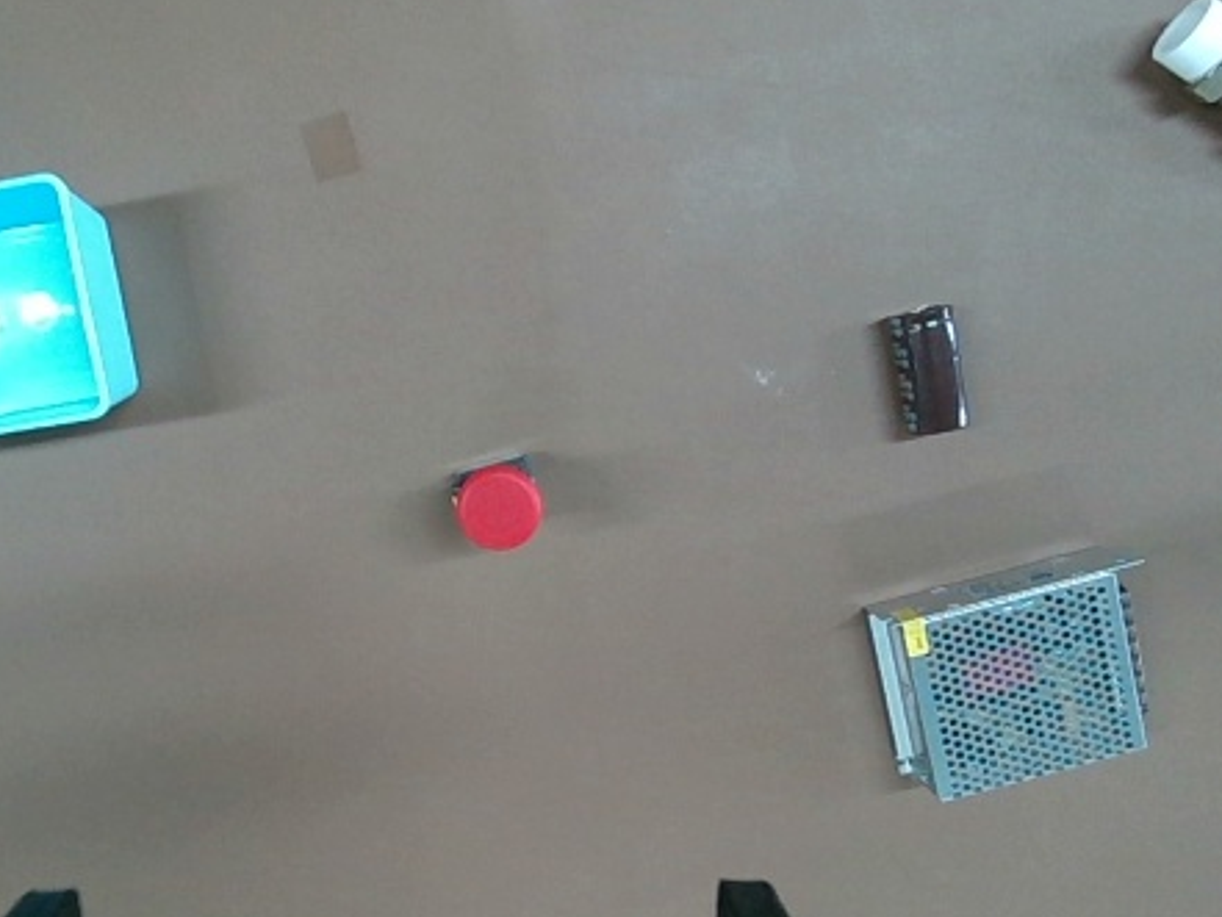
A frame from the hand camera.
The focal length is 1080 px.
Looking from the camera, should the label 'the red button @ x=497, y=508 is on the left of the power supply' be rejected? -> no
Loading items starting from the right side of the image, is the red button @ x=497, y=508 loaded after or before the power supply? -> after
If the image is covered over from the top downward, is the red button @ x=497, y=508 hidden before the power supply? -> yes
